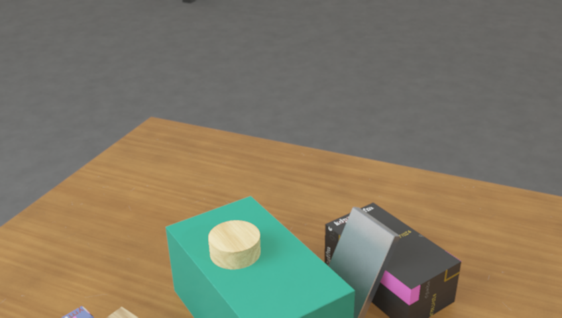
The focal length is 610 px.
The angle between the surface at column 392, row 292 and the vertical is 0°.
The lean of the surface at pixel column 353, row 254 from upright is 26°.
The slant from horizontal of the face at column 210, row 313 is 90°.
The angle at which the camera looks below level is 30°.
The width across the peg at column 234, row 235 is 3.6 centimetres.
